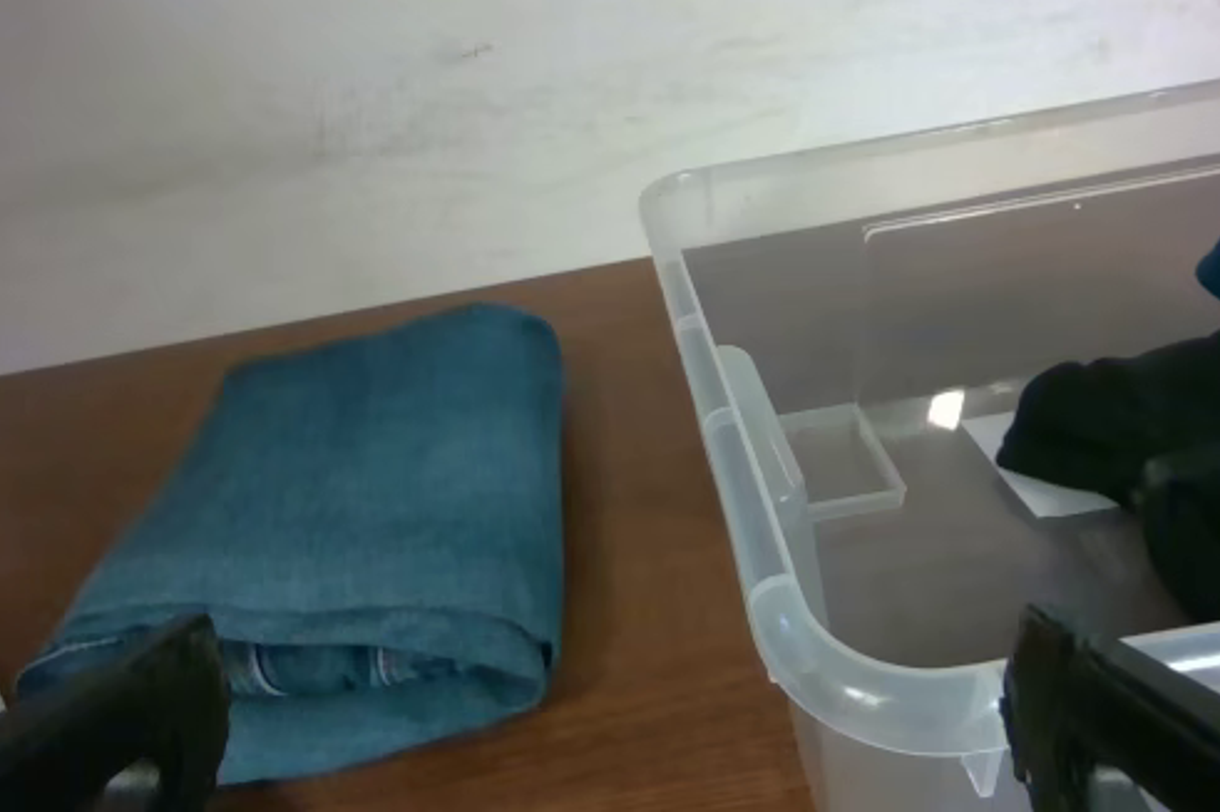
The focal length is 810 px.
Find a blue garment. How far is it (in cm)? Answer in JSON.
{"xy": [349, 527], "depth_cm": 31.7}
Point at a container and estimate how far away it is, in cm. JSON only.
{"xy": [895, 269], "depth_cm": 37.4}
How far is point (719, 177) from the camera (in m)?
0.351
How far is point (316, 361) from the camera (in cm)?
43.5
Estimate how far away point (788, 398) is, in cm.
40.4
